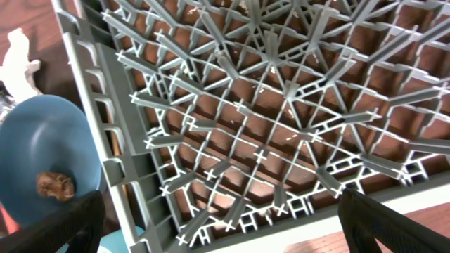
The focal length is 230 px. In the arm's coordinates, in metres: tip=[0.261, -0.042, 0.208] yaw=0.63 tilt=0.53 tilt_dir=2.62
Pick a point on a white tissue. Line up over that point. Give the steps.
White tissue: pixel (17, 69)
Going straight down, the gripper lands at: (259, 160)
Offset right in the picture ≈ -0.387 m
Offset up in the picture ≈ 0.138 m
Picture right, in the arm's axes = (cos(yaw), sin(yaw)) = (cos(0.63), sin(0.63)) = (0.808, 0.589)
Picture up, in the arm's axes = (-sin(yaw), cos(yaw)) = (-0.589, 0.808)
Move = offset right × picture right + offset up × picture up = -0.387 × (0.808, 0.589) + 0.138 × (-0.589, 0.808) = (-0.394, -0.116) m
Target = tip + move = (0.261, -0.042) + (-0.394, -0.116) = (-0.133, -0.158) m
Distance to move = √((-0.394)² + (-0.116)²) = 0.411 m
Lined up already (within 0.02 m)? 0.411 ≥ 0.02, so no
